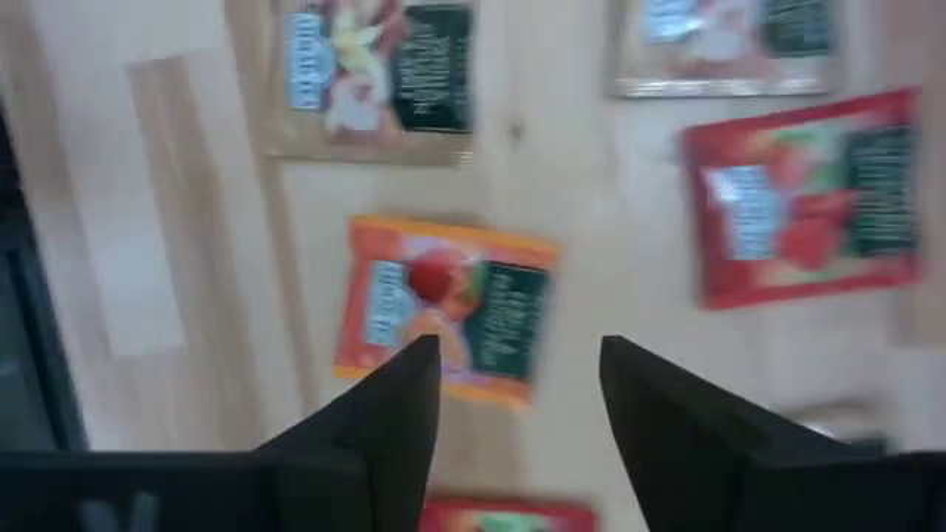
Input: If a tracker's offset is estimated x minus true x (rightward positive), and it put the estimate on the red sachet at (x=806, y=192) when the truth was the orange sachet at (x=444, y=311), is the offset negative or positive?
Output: positive
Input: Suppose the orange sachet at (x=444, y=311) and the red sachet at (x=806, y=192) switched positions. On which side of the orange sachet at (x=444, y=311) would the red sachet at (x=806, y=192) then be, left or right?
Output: left
